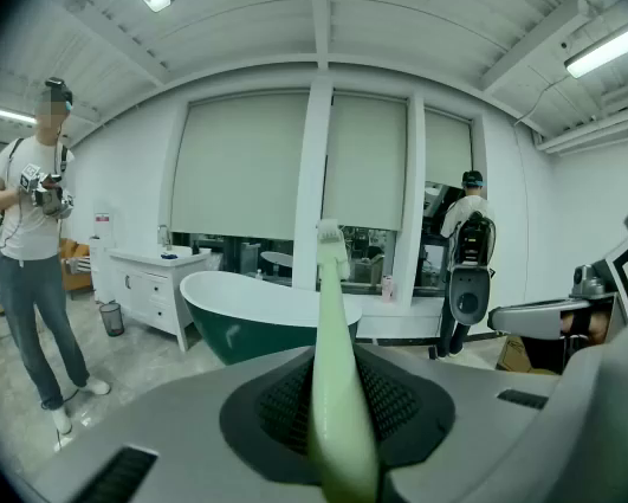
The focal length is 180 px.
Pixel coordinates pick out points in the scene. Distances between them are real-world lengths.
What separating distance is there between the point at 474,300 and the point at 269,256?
78.00 inches

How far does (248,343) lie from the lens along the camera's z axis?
947 millimetres

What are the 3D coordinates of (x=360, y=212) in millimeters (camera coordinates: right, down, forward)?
(423, -365, 1598)

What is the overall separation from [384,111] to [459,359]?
256.9 cm

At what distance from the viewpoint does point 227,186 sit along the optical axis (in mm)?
1700

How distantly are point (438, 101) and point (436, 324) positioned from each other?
2.342 metres

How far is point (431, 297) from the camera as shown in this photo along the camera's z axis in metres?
1.680

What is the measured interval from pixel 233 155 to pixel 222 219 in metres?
0.663

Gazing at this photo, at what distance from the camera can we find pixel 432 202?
5.270ft

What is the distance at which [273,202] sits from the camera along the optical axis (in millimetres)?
1669

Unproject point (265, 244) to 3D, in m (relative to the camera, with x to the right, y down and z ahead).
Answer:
(-0.532, -0.078, 1.951)

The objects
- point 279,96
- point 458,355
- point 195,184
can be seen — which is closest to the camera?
point 458,355

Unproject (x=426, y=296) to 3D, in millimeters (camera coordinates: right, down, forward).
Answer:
(1228, 502, 1707)

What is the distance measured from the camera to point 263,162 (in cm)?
163.9

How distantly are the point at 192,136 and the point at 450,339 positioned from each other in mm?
3416

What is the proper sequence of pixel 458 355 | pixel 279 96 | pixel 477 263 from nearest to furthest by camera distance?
1. pixel 477 263
2. pixel 458 355
3. pixel 279 96

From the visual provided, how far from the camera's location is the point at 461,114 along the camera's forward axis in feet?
4.294

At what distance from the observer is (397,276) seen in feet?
5.286

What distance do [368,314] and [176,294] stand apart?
1615 millimetres

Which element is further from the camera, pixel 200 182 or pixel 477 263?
pixel 200 182

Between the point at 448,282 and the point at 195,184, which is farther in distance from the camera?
the point at 195,184

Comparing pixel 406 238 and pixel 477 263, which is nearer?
pixel 477 263

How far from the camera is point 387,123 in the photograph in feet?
4.838
